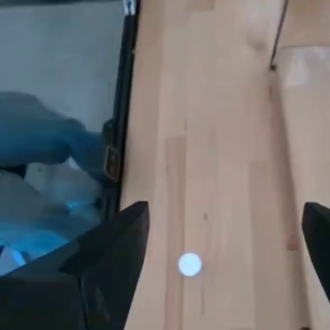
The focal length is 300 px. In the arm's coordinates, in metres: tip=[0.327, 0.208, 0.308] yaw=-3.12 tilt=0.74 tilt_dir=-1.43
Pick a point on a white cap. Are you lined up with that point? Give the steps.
White cap: pixel (190, 266)
Spot straight below the gripper: (236, 264)
Gap right in the picture ≈ -0.059 m
Gap up in the picture ≈ -0.003 m
Picture right, in the arm's axes = (cos(yaw), sin(yaw)) = (cos(-3.12), sin(-3.12)) = (-1.000, -0.022)
Picture up, in the arm's axes = (-sin(yaw), cos(yaw)) = (0.022, -1.000)
Move = gap right · picture right + gap up · picture up = -0.059 · (-1.000, -0.022) + (-0.003) · (0.022, -1.000) = (0.059, 0.004) m
Target = tip + move = (0.327, 0.208) + (0.059, 0.004) = (0.386, 0.212) m
Length of the move = √(0.059² + 0.004²) = 0.059 m
Lined up (within 0.02 m)? 0.059 ≥ 0.02, so no
